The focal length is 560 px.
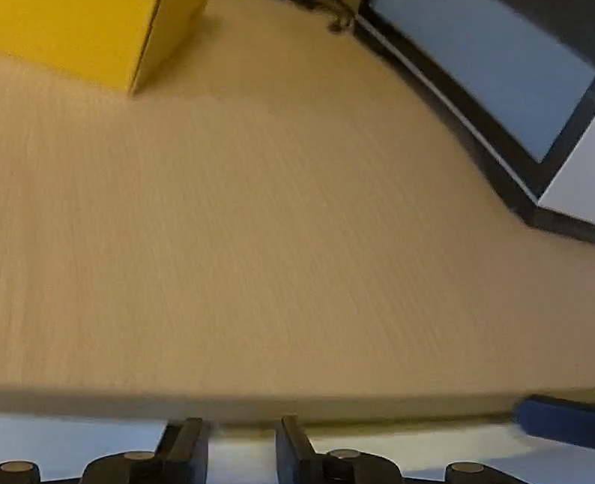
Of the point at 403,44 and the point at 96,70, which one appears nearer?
the point at 96,70

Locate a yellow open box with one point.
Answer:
(43, 0)

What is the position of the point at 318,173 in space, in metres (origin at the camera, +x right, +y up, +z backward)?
(0.012, 0.038, -0.312)

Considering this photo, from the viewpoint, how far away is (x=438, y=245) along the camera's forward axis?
0.30m

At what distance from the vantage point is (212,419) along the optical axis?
175 mm

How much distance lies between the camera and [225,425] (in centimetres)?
17.7

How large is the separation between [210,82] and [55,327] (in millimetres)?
230

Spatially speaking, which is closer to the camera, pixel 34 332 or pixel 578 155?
pixel 34 332

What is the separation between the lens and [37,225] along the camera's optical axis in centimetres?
19.3

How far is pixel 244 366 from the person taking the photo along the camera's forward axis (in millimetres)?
184

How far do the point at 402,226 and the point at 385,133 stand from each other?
126 millimetres

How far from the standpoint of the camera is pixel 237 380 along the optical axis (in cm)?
17.9

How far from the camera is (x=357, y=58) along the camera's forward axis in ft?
1.79

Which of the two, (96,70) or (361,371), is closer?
(361,371)

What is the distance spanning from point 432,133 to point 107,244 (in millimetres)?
327

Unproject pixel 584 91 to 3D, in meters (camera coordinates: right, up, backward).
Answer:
(0.200, 0.106, -0.342)

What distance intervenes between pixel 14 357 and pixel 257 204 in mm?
140

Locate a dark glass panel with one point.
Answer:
(594,4)

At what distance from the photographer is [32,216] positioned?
0.640 feet
